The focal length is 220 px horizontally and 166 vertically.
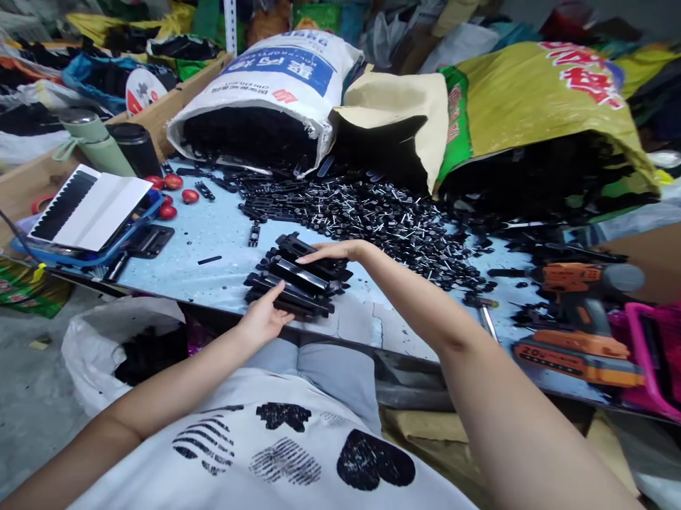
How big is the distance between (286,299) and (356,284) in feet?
0.60

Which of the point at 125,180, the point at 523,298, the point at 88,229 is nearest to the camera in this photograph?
the point at 88,229

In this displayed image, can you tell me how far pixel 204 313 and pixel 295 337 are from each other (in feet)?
0.92

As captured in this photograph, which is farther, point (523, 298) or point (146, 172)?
point (523, 298)

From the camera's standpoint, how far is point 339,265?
43.6cm

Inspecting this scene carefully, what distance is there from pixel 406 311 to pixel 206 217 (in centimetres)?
50.0

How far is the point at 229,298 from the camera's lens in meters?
0.40

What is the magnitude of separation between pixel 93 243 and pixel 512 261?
0.99 meters

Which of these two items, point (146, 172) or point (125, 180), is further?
point (146, 172)

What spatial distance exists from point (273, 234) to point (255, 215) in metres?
0.09

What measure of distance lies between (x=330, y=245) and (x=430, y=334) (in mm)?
218

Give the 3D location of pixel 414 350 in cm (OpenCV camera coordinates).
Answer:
(13.0, 23.9, 48.8)

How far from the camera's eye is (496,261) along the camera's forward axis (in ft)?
2.48

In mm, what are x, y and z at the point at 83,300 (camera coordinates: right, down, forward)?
(-1161, 286, 735)

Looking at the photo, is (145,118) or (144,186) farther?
(145,118)

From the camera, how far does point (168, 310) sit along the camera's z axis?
2.016 ft

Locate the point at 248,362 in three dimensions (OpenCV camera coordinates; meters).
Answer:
(-0.164, 0.263, 0.380)

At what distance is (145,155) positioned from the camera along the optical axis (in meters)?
0.44

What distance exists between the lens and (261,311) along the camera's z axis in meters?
0.30

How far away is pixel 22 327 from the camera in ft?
1.90

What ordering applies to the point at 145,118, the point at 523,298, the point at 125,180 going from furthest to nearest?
1. the point at 523,298
2. the point at 145,118
3. the point at 125,180

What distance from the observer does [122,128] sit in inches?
14.65

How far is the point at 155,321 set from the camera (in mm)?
722
